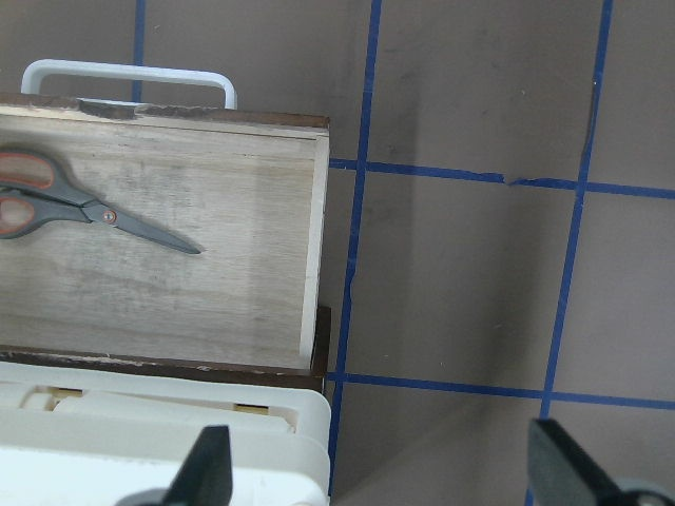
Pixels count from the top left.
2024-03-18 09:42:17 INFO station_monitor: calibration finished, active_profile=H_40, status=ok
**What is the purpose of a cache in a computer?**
A cache stores frequently used data so that it can be retrieved more quickly.

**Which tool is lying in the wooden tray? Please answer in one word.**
Scissors

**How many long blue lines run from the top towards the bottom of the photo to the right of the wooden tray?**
Two lines

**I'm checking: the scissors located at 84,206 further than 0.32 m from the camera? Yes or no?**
yes

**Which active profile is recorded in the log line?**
H_40

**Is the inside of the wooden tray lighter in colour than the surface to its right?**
Yes, it is lighter.

